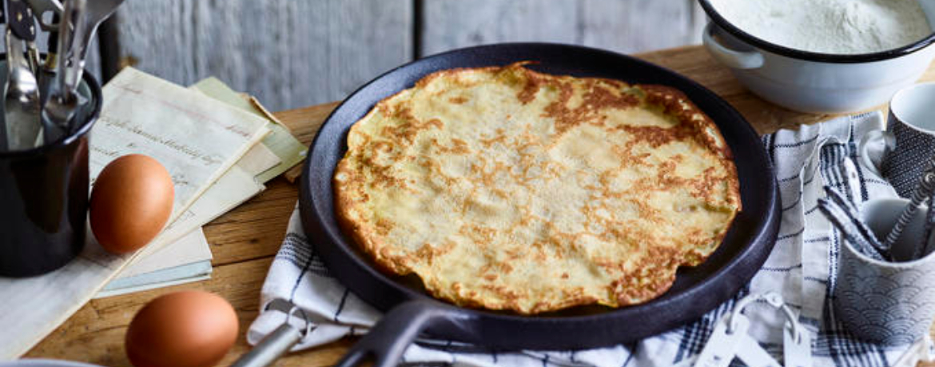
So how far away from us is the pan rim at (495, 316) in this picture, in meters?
0.837 meters
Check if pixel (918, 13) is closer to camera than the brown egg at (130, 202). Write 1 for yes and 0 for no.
0
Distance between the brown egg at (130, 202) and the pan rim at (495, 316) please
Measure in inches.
8.2 inches
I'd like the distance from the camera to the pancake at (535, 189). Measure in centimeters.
92.5 centimeters
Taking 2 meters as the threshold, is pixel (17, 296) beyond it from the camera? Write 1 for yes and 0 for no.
0
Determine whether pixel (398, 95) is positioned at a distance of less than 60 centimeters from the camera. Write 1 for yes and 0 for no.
0
